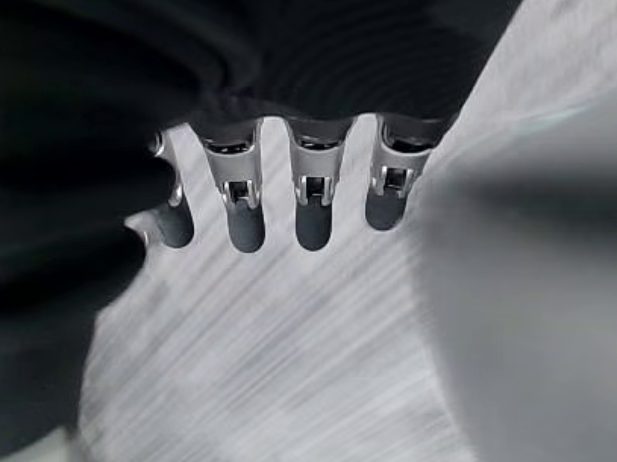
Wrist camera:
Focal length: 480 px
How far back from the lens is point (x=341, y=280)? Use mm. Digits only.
770

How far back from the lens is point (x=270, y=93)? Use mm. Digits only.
79

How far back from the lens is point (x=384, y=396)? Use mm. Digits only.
748

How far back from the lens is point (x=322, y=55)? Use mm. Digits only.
74

